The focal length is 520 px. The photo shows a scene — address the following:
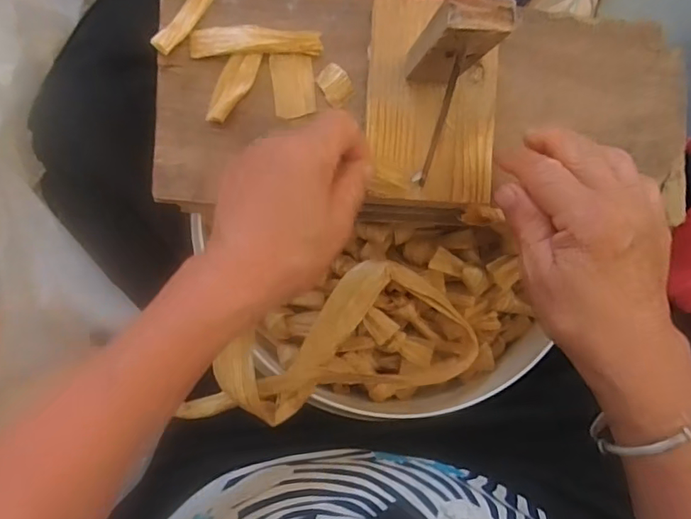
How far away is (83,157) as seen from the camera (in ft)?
1.268

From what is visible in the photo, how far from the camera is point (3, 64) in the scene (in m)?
0.366

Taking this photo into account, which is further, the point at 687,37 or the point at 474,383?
the point at 687,37

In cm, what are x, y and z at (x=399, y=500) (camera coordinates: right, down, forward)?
(3.2, 14.5, 31.0)

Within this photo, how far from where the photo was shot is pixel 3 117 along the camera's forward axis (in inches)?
14.25

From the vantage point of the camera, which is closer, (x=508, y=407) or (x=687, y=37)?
(x=508, y=407)

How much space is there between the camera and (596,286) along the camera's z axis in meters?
0.261

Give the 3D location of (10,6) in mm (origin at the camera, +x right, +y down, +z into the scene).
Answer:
(-240, -181, 377)

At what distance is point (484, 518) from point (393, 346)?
0.446 feet

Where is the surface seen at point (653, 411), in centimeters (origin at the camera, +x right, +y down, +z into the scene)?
(15.5, 7.7, 26.0)

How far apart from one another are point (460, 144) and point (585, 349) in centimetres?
15.9

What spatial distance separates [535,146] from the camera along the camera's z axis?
309mm

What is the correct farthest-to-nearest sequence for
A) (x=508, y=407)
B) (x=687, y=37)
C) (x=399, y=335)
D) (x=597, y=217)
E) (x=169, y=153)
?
(x=687, y=37) > (x=508, y=407) > (x=399, y=335) > (x=169, y=153) > (x=597, y=217)

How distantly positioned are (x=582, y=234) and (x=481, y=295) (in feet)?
0.501

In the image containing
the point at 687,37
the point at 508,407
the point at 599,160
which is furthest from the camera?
the point at 687,37

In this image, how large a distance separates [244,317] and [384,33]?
220mm

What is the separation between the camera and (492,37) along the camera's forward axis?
0.257m

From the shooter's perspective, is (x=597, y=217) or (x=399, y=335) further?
(x=399, y=335)

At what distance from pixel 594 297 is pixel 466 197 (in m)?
0.116

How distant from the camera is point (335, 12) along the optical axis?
372mm

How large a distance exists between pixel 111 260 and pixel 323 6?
0.780 ft

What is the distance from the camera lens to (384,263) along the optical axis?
38.0cm

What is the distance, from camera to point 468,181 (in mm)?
354
